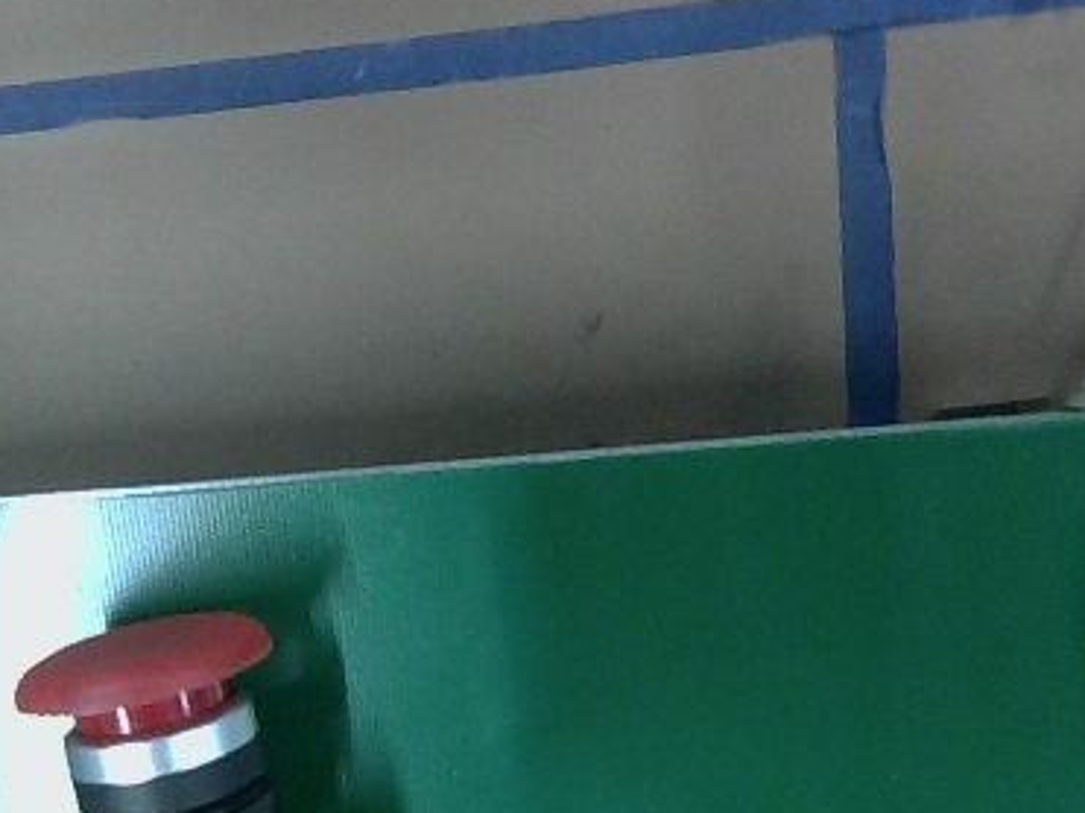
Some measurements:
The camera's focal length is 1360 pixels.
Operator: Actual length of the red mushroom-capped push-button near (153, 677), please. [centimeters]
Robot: 3.9
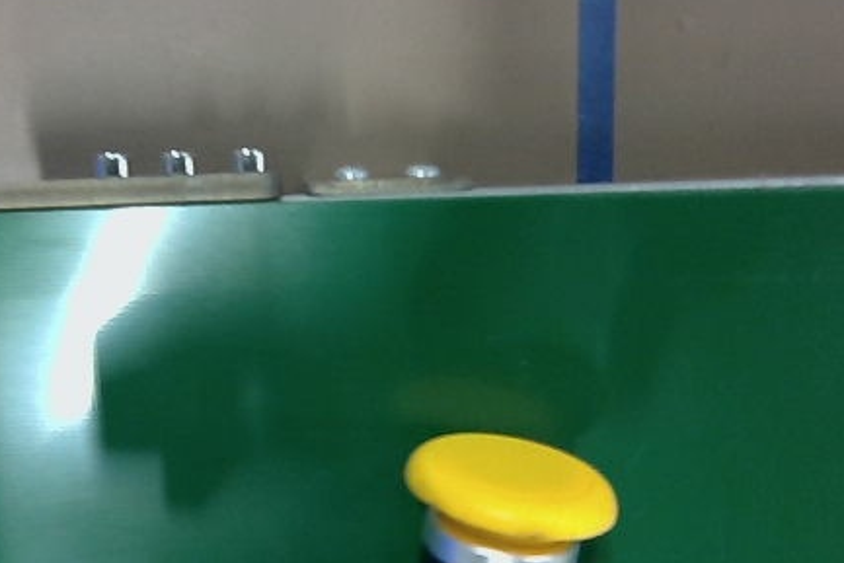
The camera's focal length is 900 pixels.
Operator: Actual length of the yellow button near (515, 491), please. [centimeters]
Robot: 4.4
